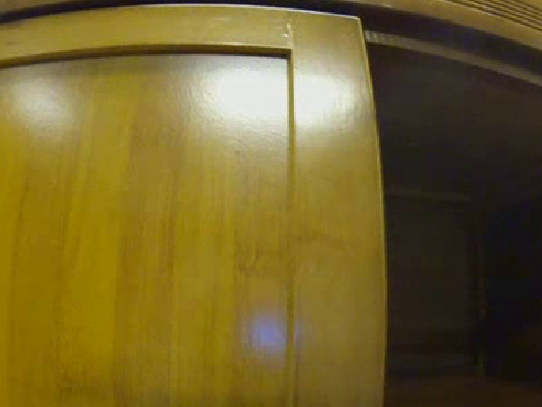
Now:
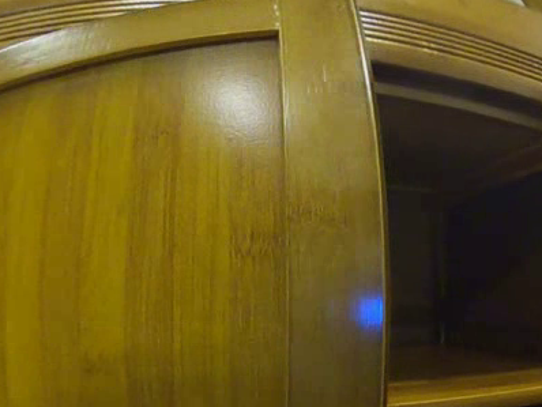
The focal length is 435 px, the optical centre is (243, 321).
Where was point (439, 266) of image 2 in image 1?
[480, 285]
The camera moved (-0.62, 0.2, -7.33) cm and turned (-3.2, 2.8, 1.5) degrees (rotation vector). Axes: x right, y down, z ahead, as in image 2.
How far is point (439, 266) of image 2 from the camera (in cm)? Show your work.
Same point in image 1: (480, 285)
Lens distortion: too large to triangulate
Estimated depth ≈ 58.3 cm
